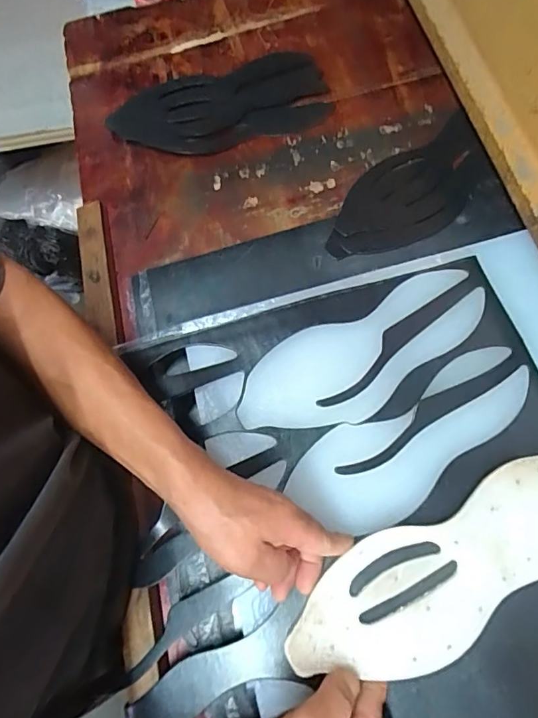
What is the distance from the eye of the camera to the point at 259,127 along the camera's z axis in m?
0.628

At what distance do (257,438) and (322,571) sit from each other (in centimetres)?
13.1

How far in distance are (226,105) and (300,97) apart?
10.1 cm

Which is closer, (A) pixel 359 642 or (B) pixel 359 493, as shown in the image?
(A) pixel 359 642

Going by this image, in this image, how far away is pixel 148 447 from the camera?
381mm

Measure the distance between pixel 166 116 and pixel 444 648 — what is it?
662 millimetres

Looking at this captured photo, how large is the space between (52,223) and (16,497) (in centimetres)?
107.0

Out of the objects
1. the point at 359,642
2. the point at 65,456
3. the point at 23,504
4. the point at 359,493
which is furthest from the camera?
the point at 359,493

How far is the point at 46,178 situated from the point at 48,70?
12.09 inches

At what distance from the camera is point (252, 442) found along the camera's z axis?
1.617 feet

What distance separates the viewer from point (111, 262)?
0.590 m

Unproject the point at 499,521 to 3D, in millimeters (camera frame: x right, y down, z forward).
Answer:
(198, 136, 433)

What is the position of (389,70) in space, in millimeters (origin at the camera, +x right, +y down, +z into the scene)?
(165, -397, 623)

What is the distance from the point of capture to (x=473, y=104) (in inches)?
19.12

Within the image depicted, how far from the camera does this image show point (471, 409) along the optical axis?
0.476m

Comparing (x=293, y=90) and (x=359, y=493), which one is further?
(x=293, y=90)

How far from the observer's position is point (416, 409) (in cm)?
48.2

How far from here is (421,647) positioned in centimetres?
41.5

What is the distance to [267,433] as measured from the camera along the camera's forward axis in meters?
0.493

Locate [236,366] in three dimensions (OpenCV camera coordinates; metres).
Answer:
(-0.035, 0.005, 0.513)

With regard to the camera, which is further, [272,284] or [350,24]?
[350,24]

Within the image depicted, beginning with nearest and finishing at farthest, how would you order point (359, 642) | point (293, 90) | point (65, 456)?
point (65, 456)
point (359, 642)
point (293, 90)

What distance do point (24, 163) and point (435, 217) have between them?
1120 mm
